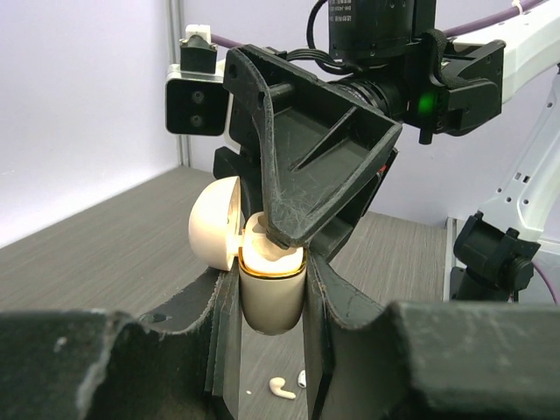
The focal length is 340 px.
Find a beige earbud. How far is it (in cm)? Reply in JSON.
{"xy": [276, 382], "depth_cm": 37.8}
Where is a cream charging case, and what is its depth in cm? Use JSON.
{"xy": [273, 271], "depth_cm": 10.1}
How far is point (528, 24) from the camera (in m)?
0.272
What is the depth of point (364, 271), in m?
0.579
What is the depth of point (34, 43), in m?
0.585
